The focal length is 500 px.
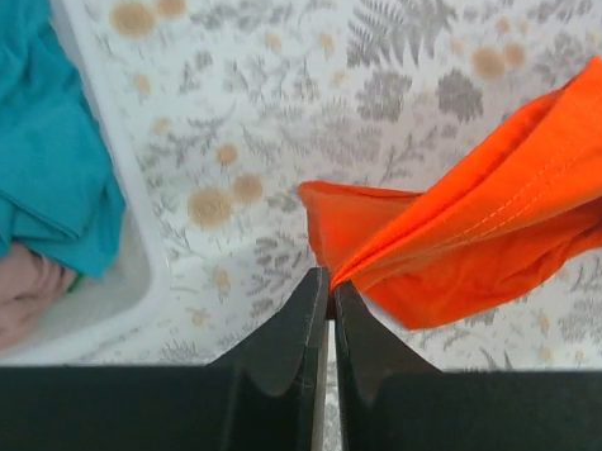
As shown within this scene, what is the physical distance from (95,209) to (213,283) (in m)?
0.13

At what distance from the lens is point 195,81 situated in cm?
49.3

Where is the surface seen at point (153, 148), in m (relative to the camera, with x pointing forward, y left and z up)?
(0.475, 0.137, 0.072)

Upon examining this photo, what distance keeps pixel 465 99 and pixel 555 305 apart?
24.9cm

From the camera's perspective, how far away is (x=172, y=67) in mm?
492

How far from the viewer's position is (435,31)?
556mm

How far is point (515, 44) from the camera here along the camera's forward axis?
1.885ft

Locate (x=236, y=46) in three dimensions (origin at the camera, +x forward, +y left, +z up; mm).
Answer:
(508, 65, 182)

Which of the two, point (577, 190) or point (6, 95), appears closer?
point (577, 190)

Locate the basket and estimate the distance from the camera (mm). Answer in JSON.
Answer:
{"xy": [133, 217], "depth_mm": 363}

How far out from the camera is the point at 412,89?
21.16 inches

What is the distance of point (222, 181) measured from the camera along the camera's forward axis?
1.579 feet

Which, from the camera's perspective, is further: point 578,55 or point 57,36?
point 578,55

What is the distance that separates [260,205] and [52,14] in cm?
23.3

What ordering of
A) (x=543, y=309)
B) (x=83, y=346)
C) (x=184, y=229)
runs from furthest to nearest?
(x=543, y=309) → (x=184, y=229) → (x=83, y=346)

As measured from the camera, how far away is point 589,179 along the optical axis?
0.557 feet

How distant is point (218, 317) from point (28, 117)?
0.22 meters

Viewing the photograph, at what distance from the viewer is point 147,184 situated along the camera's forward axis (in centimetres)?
46.8
